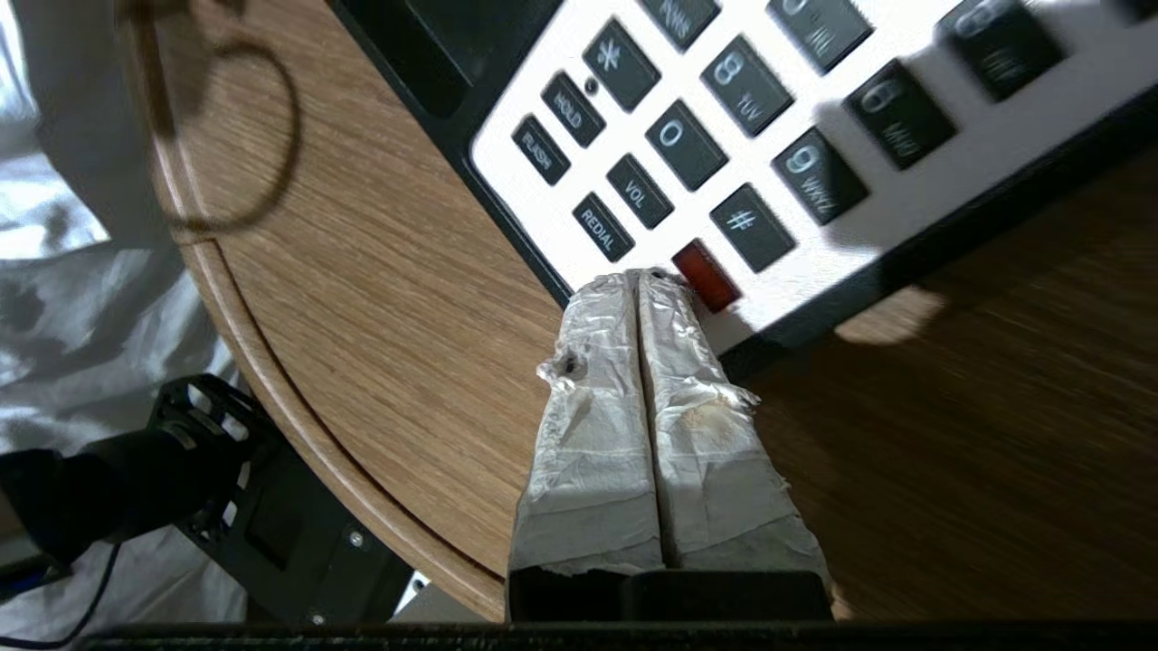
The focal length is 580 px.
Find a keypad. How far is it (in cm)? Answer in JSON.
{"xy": [681, 141], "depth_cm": 11.2}
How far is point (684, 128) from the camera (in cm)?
11.1
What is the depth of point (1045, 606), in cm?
13.7
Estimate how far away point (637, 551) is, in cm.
7.7
